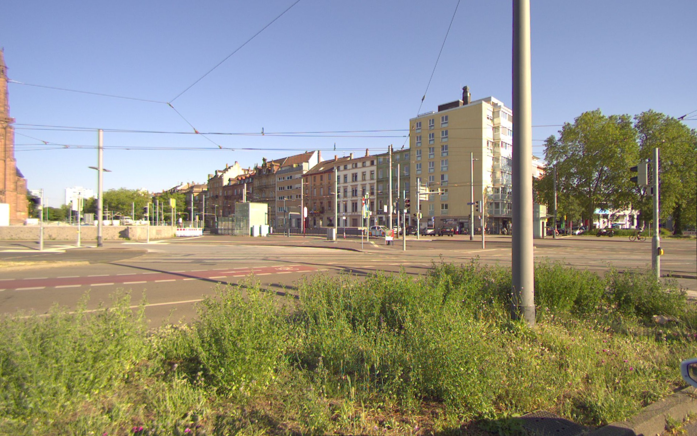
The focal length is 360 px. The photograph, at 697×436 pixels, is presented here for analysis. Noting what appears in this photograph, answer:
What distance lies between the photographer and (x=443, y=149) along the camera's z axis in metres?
73.2

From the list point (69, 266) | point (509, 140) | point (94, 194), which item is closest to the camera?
point (509, 140)

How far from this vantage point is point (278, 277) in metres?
9.96

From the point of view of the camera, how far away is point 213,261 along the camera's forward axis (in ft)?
46.0

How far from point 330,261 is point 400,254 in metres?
4.34

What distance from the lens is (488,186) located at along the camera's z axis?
66.6m

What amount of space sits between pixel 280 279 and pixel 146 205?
2839cm

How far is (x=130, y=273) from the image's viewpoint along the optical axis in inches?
406

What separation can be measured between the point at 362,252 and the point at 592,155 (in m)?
52.8

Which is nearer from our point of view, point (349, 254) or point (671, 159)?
point (349, 254)

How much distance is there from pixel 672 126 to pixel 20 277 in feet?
258

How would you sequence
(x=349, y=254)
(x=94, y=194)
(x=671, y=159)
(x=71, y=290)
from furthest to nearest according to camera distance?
(x=671, y=159) → (x=94, y=194) → (x=349, y=254) → (x=71, y=290)

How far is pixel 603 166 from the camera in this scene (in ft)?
206

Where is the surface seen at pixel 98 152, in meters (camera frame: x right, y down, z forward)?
(-15.90, -4.09, 22.52)

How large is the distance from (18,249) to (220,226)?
4524 cm

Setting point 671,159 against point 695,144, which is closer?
point 671,159

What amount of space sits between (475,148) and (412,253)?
2030 inches

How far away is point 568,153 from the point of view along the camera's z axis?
6028 cm

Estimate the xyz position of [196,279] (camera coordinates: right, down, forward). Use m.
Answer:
(-4.14, 1.51, 9.58)

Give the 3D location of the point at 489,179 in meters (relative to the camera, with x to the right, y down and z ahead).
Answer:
(25.60, -7.34, 66.29)

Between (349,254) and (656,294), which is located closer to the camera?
(656,294)

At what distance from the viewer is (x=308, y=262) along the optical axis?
13.6 m

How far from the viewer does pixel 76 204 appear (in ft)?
78.6
